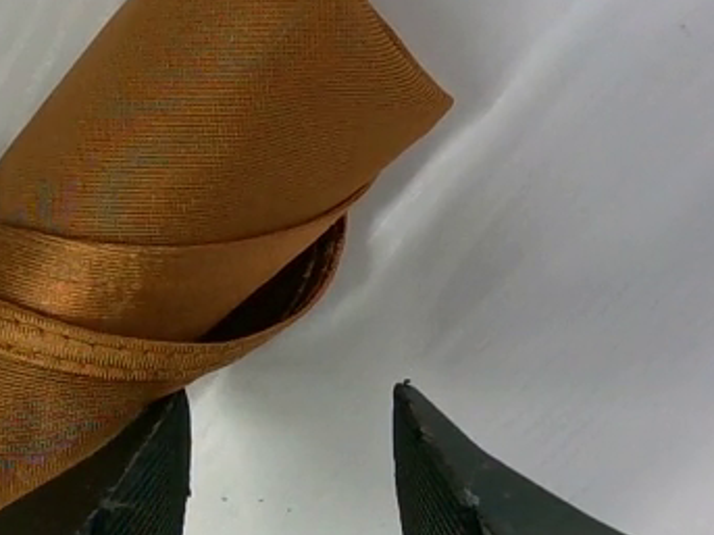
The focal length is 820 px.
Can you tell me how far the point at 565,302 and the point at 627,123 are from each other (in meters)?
0.035

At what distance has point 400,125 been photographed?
130 mm

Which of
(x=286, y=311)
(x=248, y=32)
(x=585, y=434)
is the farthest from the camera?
(x=585, y=434)

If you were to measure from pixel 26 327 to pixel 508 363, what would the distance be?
9.1 cm

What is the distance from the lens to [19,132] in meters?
0.152

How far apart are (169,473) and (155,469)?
0.035 ft

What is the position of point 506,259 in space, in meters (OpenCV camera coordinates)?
(0.028, -0.002, 0.157)

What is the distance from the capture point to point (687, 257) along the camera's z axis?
15.5 centimetres

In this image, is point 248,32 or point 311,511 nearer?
point 248,32

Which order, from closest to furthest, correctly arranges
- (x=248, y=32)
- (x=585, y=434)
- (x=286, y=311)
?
(x=248, y=32)
(x=286, y=311)
(x=585, y=434)

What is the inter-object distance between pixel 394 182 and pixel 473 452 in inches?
2.35

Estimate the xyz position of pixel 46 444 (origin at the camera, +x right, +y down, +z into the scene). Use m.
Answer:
(-0.053, 0.030, 0.134)

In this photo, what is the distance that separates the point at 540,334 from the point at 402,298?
1.09 inches

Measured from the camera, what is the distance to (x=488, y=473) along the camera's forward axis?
0.101m

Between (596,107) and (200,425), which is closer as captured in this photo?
(596,107)

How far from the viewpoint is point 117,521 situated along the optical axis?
0.091m

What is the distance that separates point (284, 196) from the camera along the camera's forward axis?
0.126 meters

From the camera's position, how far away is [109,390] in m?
0.130

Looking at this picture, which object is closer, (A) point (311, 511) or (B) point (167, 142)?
(B) point (167, 142)

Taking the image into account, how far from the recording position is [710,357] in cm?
16.1

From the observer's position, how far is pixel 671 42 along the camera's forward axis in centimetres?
14.3

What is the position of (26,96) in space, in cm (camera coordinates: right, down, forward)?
(-6.3, -3.2, 15.0)
